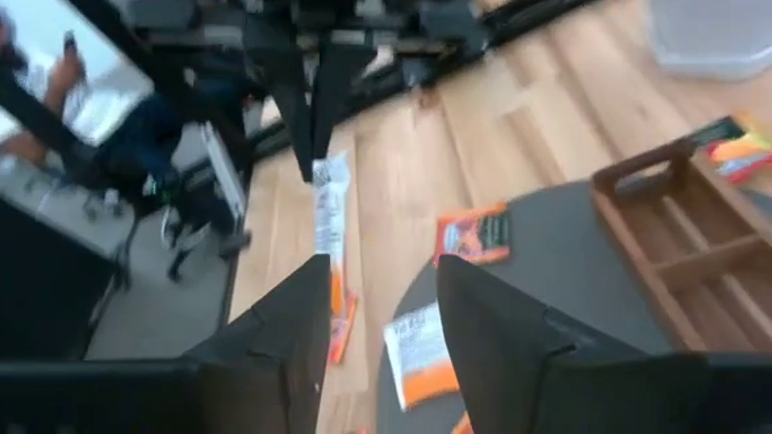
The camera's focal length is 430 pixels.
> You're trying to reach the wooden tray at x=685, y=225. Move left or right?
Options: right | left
right
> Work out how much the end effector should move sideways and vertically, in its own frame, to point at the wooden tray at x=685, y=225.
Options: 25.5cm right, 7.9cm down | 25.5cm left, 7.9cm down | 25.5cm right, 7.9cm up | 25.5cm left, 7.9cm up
25.5cm right, 7.9cm down
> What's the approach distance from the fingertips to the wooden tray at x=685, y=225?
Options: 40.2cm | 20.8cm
20.8cm
